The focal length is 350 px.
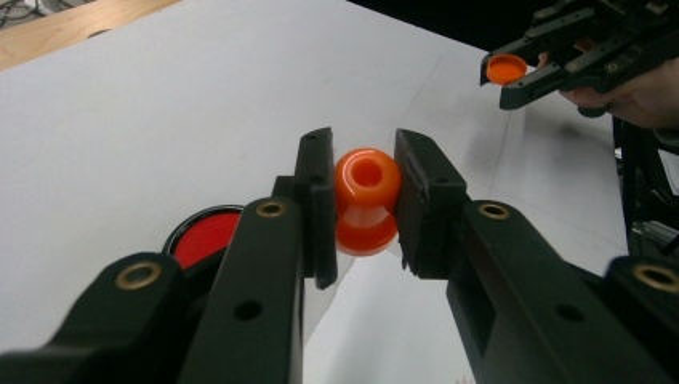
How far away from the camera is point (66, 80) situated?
280 millimetres

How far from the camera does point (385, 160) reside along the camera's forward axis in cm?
9.7

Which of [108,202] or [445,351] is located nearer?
[445,351]

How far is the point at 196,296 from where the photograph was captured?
6.7cm

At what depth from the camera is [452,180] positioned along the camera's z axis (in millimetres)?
79

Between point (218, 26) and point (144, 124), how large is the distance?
0.171m

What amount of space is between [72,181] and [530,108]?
1.360 feet

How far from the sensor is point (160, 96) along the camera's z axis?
0.287 meters

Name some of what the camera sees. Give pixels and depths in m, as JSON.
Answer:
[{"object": "orange bottle", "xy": [367, 199], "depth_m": 0.094}, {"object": "red-centred black disc", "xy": [204, 236], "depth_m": 0.199}]

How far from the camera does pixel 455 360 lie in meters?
0.188

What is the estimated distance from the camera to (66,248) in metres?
0.193

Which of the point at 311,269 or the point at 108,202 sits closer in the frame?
the point at 311,269

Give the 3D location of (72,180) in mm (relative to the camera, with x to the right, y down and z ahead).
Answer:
(-172, -8, 222)

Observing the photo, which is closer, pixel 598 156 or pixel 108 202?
pixel 108 202

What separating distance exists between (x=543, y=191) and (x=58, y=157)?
0.364 m

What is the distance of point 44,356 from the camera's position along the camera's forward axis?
0.037m

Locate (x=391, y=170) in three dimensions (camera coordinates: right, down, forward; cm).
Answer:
(1.4, -0.6, 9.7)

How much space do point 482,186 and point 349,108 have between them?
135 mm
